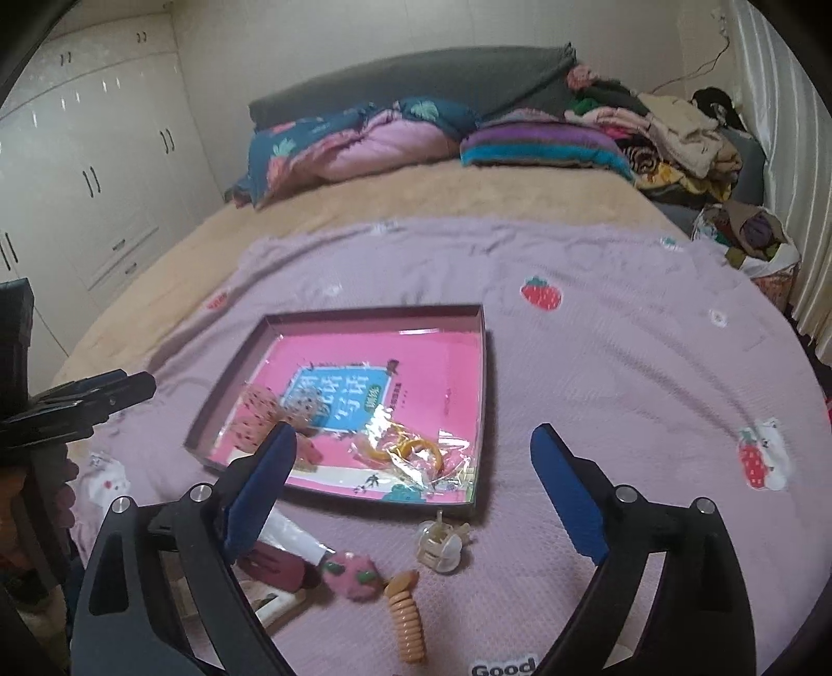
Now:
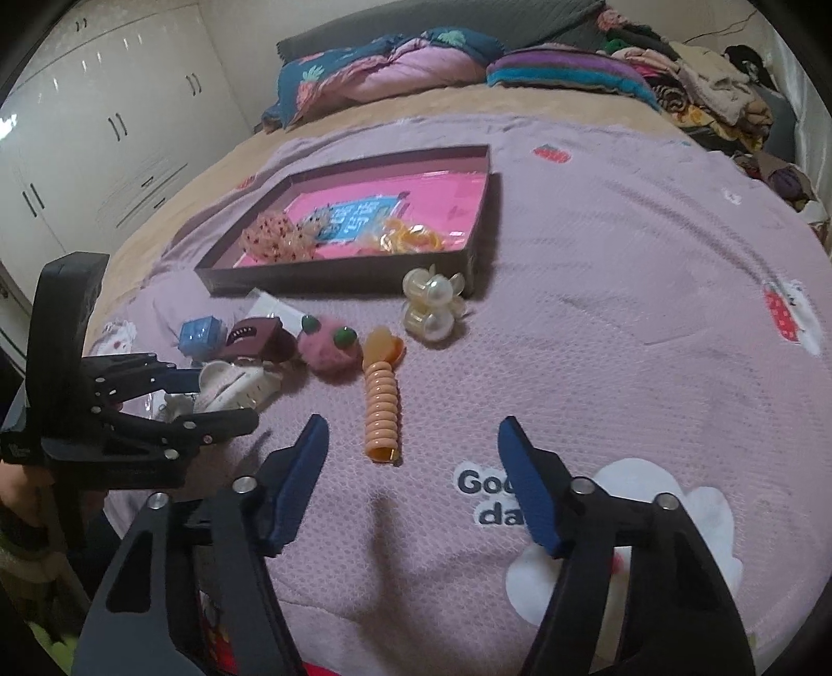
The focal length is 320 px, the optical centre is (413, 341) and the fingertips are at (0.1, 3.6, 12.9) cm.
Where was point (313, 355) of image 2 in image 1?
[341, 590]
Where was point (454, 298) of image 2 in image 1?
[462, 542]
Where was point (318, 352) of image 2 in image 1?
[346, 591]
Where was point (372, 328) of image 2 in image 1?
[391, 567]
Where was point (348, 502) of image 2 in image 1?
out of view
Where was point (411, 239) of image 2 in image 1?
[413, 458]
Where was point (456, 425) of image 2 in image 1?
[467, 636]
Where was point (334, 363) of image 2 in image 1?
[361, 595]
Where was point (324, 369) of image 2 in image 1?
[352, 597]
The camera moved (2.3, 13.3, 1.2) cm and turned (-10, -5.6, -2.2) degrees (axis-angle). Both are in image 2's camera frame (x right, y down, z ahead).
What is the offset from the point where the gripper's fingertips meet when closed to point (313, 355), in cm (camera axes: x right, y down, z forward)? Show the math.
Match in image 1: (341, 590)
Lens distortion: too large to triangulate
Depth by eye: about 19.2 cm
Right of the camera: about -6.2 cm
Down from the camera: about 0.9 cm
From the fingertips = (right, down, depth) - fingertips = (-6.2, 0.9, 19.2) - (0.1, 3.6, 12.9) = (-6.3, -2.7, 6.3) cm
Between the fingers? no
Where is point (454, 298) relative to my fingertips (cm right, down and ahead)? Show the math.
Match in image 1: (462, 542)
Lens distortion: too large to triangulate
Depth by eye: about 19.6 cm
Right of the camera = (x - centre x) * depth / focal length = (454 - 413) * 19.6 / 320 = 2.5 cm
Down from the camera = (y - centre y) * depth / focal length = (298 - 341) * 19.6 / 320 = -2.6 cm
From the fingertips = (right, down, depth) - fingertips = (2.5, -2.6, 19.6) - (0.1, 3.6, 12.9) = (2.4, -6.2, 6.7) cm
Between the fingers? no
